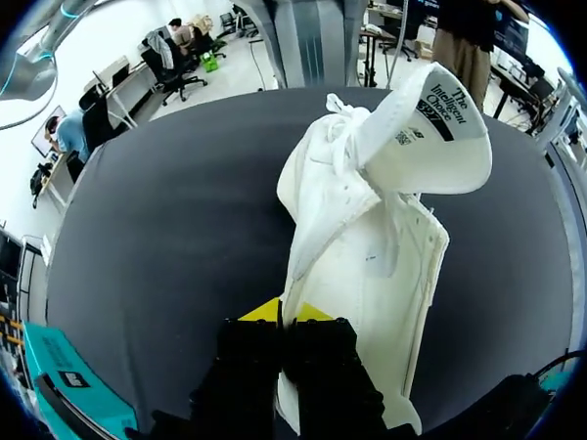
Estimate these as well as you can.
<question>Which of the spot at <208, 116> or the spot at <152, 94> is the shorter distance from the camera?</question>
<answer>The spot at <208, 116>.</answer>
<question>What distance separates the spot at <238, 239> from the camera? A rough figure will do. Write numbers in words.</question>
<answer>Two hundred forty-six millimetres.</answer>
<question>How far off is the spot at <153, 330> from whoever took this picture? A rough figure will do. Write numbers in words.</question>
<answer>Two hundred one millimetres.</answer>
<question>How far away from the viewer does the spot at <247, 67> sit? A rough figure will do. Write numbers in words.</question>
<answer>Two thousand two hundred sixty-eight millimetres.</answer>
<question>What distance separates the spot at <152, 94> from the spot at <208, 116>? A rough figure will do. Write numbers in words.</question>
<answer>Four thousand one hundred fifty-six millimetres.</answer>
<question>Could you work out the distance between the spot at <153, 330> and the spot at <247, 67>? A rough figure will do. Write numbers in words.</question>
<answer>Three thousand one hundred twelve millimetres.</answer>
